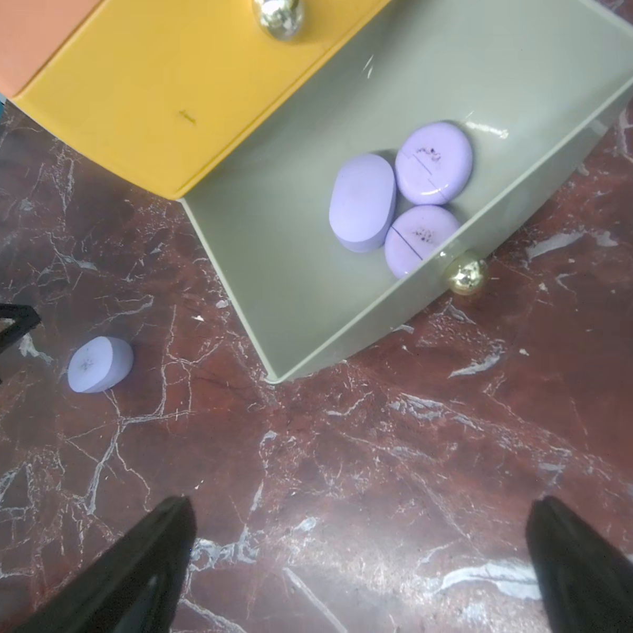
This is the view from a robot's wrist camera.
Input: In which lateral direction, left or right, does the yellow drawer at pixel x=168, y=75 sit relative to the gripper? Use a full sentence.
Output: Horizontally, the yellow drawer at pixel x=168, y=75 is offset from the gripper to the left.
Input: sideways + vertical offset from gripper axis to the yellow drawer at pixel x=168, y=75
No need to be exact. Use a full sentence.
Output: In the gripper frame, pointing the fingers straight at the yellow drawer at pixel x=168, y=75 calls for a shift of 0.09 m left and 0.10 m up.
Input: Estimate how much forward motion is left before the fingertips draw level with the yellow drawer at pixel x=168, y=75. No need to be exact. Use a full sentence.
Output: In the gripper's forward direction, the gap from the tips to the yellow drawer at pixel x=168, y=75 measures 0.12 m.
